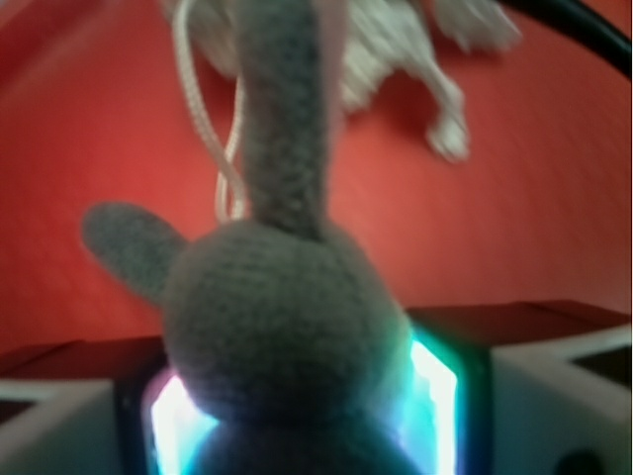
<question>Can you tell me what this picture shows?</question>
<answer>A grey plush toy with long ears is seen close up between the gripper's jaws, with glowing light at its sides and a whitish stringy object on a red surface behind it.</answer>
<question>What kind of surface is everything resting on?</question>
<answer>Things are resting on a plain red surface.</answer>
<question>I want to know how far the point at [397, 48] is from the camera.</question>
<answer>73 mm</answer>
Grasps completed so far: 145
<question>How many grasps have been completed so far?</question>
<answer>So far, 145 grasps have been completed.</answer>
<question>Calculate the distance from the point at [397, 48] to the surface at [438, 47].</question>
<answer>21 mm</answer>
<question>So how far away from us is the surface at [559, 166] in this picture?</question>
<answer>80 mm</answer>
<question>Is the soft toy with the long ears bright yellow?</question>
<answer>No, it's grey.</answer>
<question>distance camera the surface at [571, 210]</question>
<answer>78 mm</answer>
